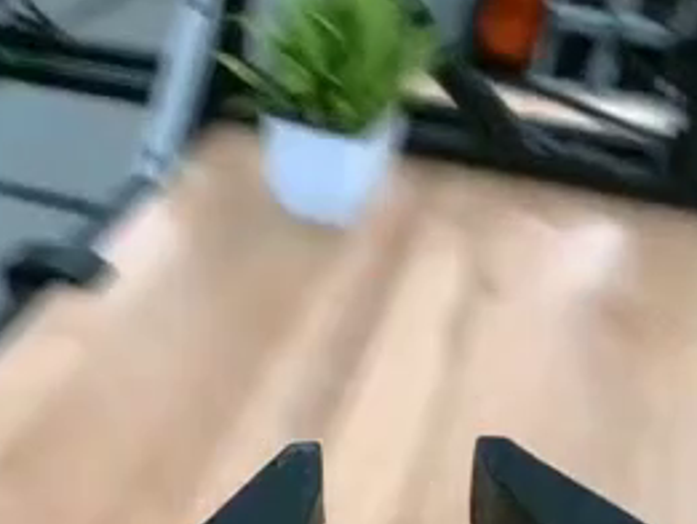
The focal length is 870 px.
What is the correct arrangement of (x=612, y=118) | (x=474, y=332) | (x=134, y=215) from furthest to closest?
1. (x=612, y=118)
2. (x=134, y=215)
3. (x=474, y=332)

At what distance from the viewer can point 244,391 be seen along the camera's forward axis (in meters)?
0.429

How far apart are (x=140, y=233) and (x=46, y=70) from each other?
24.5cm

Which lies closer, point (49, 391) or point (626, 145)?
point (49, 391)

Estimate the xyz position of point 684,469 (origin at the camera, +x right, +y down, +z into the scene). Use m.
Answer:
(0.158, 0.098, 0.409)

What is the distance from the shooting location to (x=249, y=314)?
1.585 feet

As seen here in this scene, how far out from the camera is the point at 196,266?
1.698ft

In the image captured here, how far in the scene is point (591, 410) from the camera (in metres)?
0.440

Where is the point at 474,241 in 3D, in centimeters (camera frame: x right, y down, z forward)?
(8.0, -1.2, 56.6)

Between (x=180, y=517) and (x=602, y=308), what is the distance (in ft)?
0.926

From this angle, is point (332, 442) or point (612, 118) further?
point (612, 118)

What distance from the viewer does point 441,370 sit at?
45.6cm

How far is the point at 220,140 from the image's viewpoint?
2.174 feet

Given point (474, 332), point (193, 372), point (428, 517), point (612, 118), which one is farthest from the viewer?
point (612, 118)

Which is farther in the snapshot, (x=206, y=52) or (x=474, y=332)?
(x=206, y=52)

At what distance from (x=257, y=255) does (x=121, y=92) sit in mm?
248

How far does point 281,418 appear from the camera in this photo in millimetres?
414

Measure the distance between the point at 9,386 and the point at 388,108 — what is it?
26.8 cm

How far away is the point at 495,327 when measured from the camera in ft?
1.615

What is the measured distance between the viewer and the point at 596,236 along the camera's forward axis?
58.5cm

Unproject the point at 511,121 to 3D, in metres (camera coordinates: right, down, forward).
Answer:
(0.115, -0.099, 0.636)

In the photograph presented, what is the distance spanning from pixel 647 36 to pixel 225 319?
192.5 cm

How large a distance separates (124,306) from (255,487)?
406 mm
